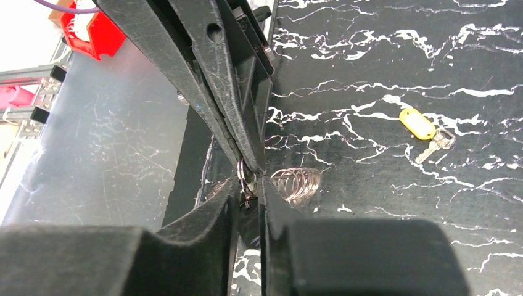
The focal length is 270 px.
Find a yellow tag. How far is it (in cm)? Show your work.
Location: (416, 123)
Edge pixels: (403, 109), (431, 137)
Apparent span = sqrt((431 - 403)^2 + (137 - 109)^2) = 40 px
Real span ≈ 4.8 cm
Depth = focal length * real span / apparent span = 270 * 4.8 / 40 = 32.4 cm
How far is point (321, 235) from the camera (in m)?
0.033
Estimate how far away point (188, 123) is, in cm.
45.2
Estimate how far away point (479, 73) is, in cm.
33.0
